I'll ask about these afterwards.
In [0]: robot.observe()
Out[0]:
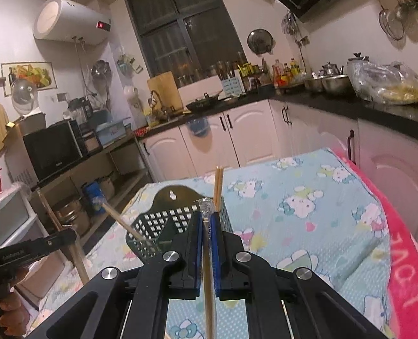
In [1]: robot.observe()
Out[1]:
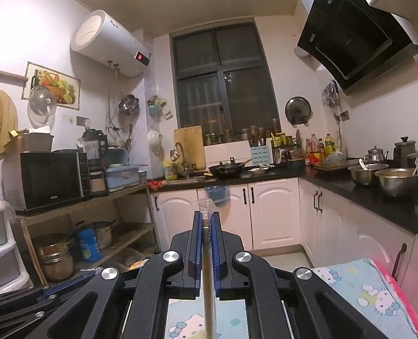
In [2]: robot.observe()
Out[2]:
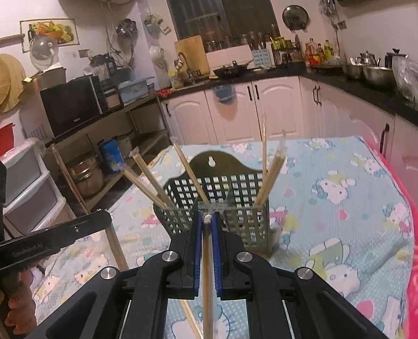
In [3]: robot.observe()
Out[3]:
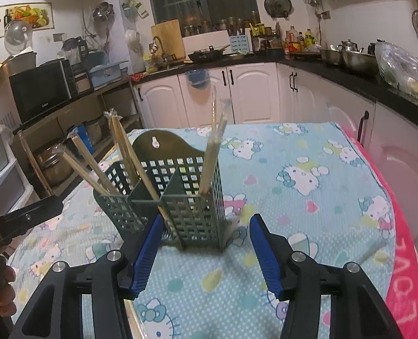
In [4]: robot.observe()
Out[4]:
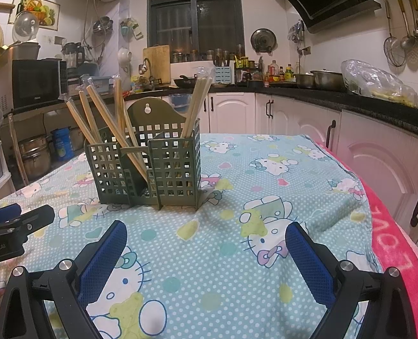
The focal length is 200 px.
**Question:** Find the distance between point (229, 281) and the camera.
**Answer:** 167 millimetres.

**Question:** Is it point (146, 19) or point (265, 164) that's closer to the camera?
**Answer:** Point (265, 164).

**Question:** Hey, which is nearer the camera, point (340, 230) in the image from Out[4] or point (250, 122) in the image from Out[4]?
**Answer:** Point (340, 230) in the image from Out[4].

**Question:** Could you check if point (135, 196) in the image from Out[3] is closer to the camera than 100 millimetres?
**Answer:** No.

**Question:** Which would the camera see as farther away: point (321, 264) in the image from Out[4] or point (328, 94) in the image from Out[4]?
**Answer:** Point (328, 94) in the image from Out[4].

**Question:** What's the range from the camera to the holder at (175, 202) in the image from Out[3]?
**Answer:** 229 millimetres.

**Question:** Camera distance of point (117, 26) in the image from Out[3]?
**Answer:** 1427 millimetres.

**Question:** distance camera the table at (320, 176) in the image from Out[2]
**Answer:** 423 millimetres.

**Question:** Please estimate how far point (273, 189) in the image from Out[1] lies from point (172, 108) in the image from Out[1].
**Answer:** 1437 millimetres.

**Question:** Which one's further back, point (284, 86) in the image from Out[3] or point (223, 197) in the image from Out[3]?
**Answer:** Point (284, 86) in the image from Out[3].

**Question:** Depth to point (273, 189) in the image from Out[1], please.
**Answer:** 1463 millimetres.

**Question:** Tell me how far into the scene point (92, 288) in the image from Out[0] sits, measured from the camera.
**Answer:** 53 millimetres.

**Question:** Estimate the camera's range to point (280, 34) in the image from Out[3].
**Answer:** 1555 millimetres.

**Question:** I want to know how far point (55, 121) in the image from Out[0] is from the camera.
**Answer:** 1198 millimetres.

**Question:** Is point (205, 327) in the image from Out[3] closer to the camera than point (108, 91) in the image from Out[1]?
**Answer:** Yes.

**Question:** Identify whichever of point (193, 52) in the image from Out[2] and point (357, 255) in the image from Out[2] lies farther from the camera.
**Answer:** Point (193, 52) in the image from Out[2].

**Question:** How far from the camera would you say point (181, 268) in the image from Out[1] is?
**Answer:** 73 millimetres.

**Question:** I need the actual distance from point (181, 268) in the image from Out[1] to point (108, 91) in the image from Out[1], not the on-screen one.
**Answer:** 2035 millimetres.

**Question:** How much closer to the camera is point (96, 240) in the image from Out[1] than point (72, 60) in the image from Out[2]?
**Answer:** 147 millimetres.

